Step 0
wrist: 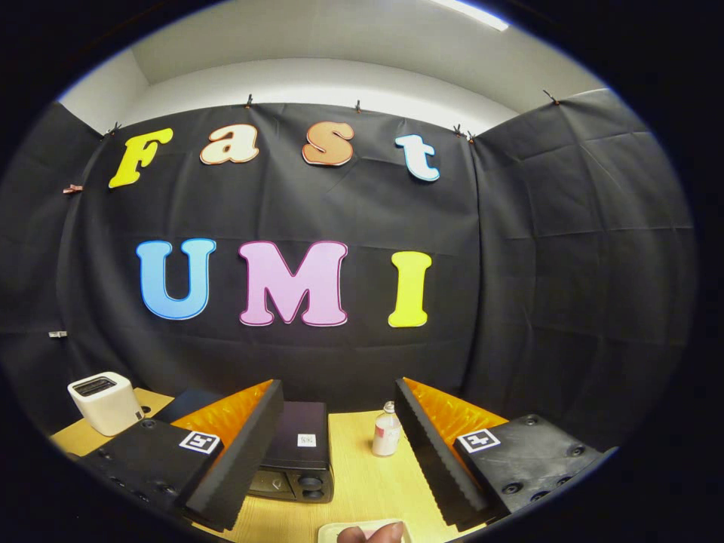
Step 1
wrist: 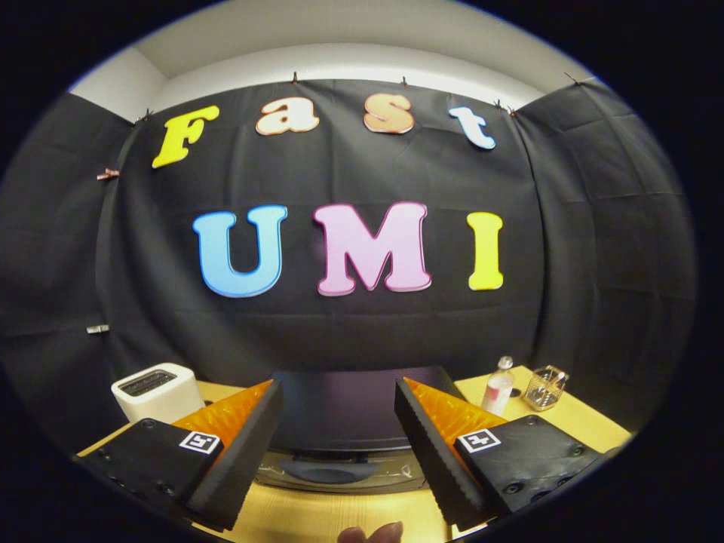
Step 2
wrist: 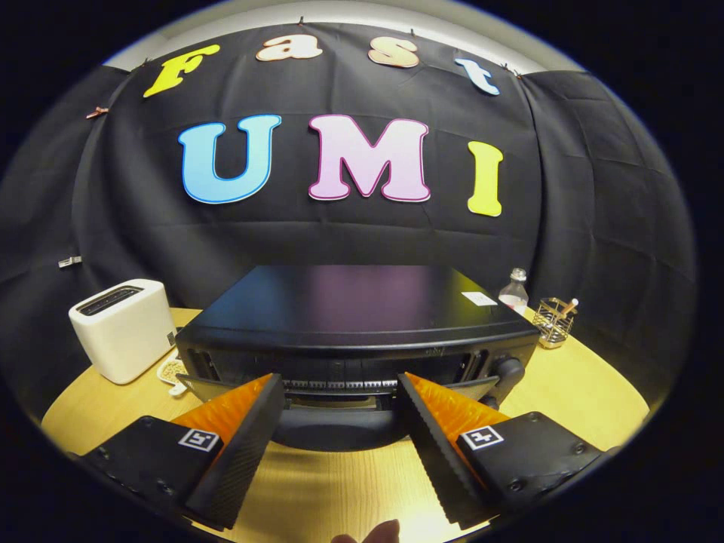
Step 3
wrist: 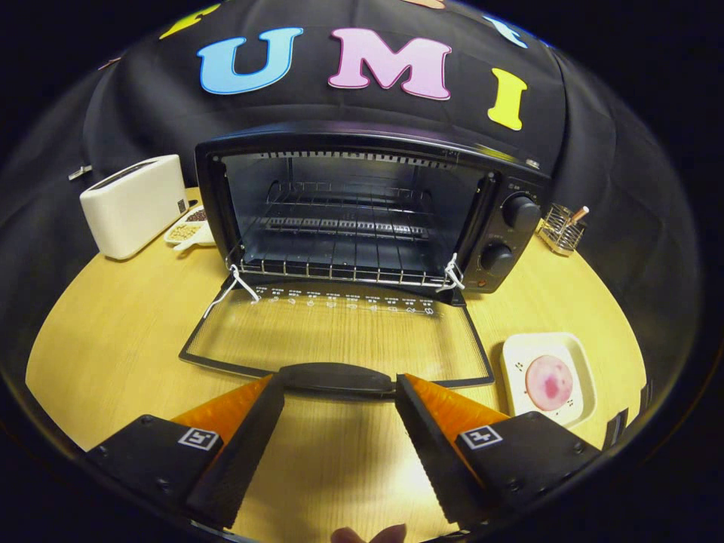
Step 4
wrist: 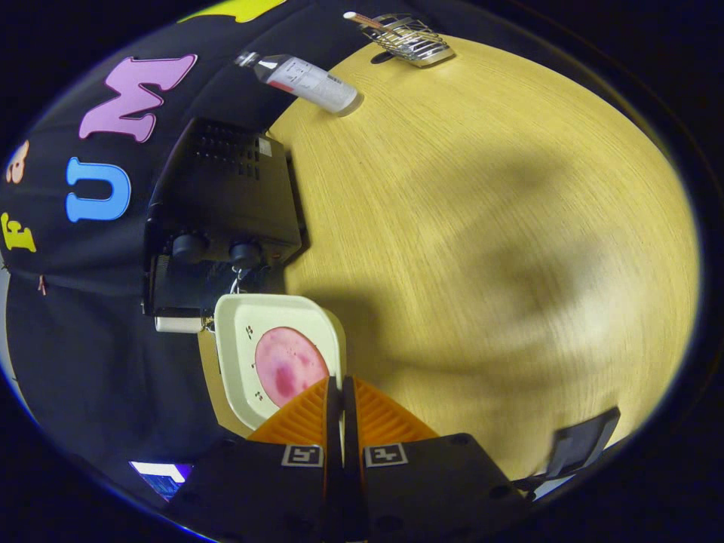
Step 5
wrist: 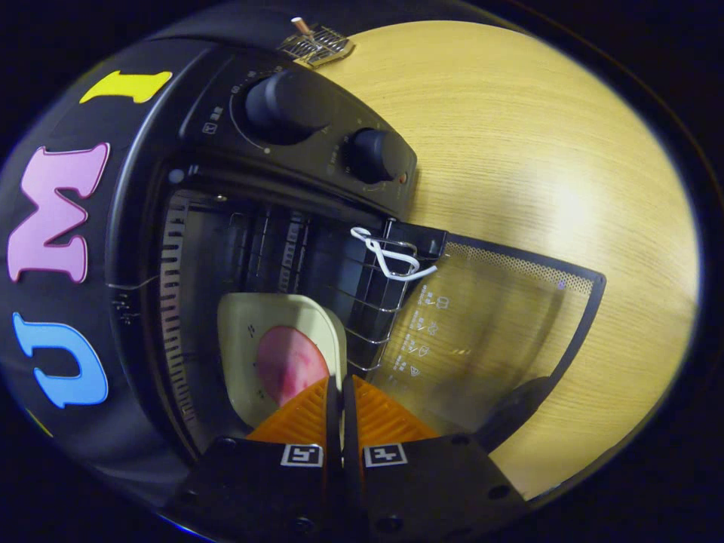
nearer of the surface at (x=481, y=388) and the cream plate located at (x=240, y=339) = surface at (x=481, y=388)
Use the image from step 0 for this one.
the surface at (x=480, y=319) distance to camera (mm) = 931
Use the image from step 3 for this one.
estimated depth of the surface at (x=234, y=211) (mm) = 222
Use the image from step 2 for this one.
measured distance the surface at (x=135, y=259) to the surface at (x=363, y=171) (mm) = 821
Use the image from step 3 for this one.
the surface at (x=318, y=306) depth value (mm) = 272
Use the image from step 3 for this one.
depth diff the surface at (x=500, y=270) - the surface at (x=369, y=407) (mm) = 58
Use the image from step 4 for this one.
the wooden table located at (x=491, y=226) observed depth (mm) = 170
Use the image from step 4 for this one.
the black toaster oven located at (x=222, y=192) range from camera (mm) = 221
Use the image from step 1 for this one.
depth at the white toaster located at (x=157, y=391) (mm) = 292
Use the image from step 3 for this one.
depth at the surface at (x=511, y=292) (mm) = 318
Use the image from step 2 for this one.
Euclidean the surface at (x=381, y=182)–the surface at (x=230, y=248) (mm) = 492
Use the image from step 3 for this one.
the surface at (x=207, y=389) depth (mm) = 177
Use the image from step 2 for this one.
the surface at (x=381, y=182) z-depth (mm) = 667
